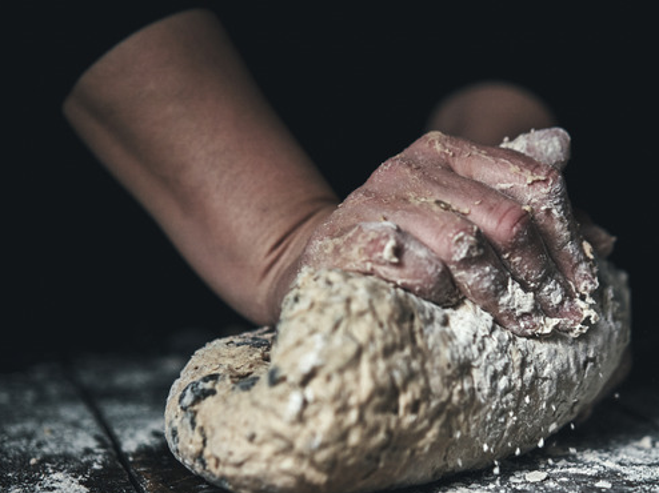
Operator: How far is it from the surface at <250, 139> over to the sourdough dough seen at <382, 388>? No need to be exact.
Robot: roughly 22 cm
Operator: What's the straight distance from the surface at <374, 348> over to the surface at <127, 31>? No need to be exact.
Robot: roughly 29 cm
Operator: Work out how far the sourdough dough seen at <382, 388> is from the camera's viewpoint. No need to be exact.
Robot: roughly 61 cm
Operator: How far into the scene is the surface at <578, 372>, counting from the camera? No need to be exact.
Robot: roughly 70 cm
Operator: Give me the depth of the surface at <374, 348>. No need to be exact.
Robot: roughly 61 cm
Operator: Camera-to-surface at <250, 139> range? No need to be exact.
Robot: roughly 76 cm
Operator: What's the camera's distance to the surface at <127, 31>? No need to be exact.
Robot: roughly 77 cm
